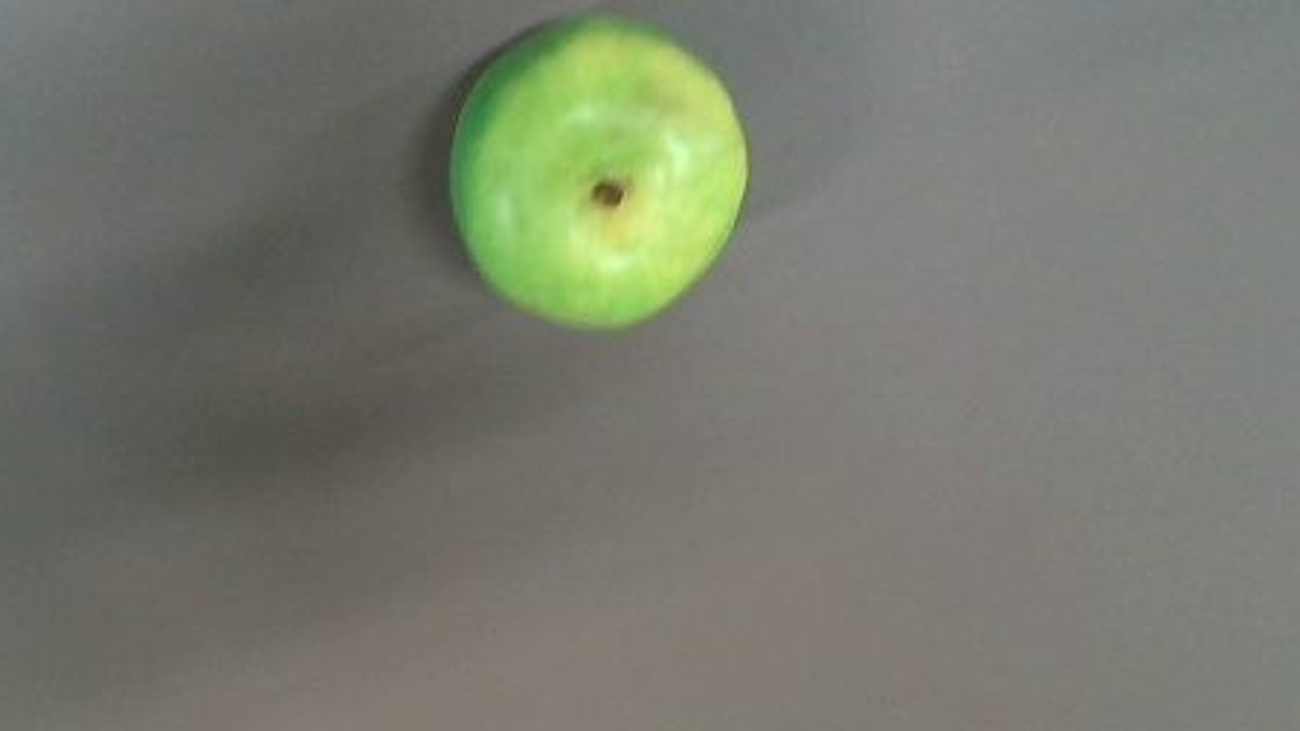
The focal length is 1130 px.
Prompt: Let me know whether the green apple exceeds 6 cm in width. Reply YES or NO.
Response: YES

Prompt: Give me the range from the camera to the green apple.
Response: About 28.4 cm

